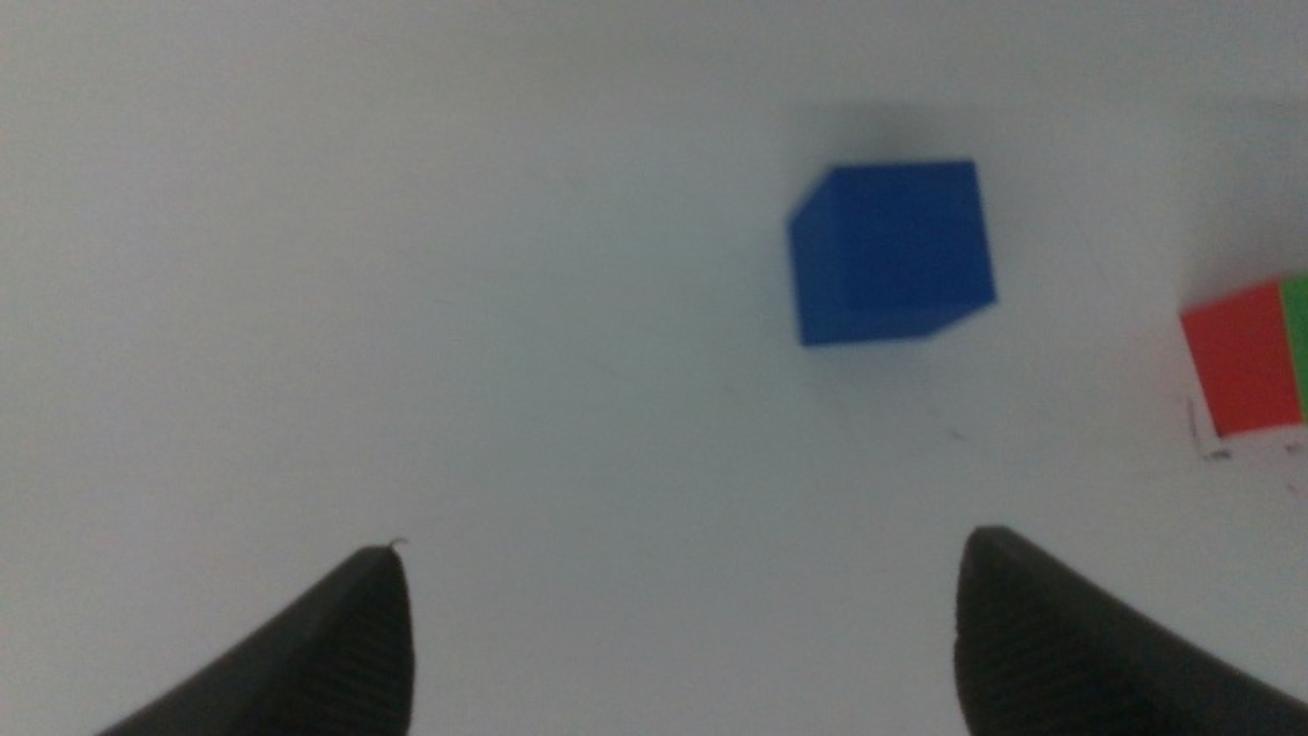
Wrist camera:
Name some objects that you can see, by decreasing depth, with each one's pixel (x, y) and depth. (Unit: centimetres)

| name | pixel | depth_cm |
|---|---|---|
| red and green cube | [1249, 348] | 33.0 |
| blue cube | [896, 250] | 30.5 |

